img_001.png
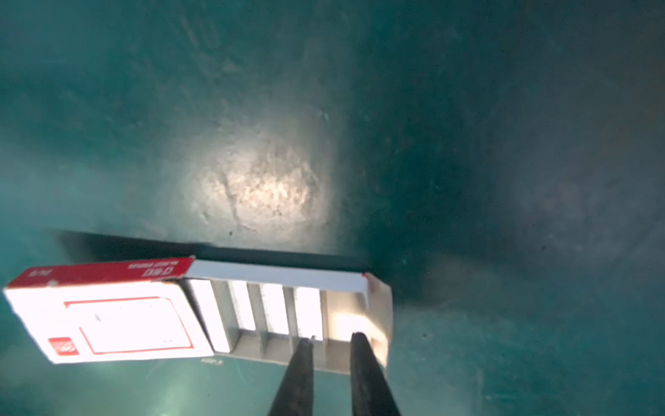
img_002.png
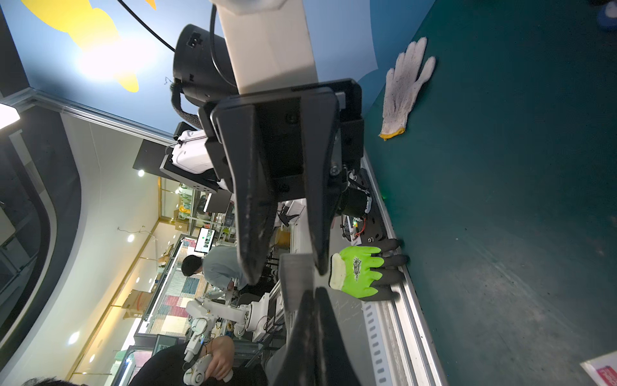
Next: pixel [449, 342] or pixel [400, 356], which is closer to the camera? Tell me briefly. That's pixel [449, 342].
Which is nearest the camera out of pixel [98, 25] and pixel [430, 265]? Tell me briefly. Closer: pixel [430, 265]
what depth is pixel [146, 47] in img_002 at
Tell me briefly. Pixel [146, 47] in img_002 sits about 577 millimetres away.
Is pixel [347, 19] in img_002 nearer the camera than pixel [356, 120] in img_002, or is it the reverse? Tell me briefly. It's pixel [356, 120] in img_002.
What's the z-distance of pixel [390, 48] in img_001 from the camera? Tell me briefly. Maybe 64 millimetres.
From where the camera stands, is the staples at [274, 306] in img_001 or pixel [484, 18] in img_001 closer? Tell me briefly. Pixel [484, 18] in img_001 is in front.
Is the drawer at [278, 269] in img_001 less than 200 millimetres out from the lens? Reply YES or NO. YES
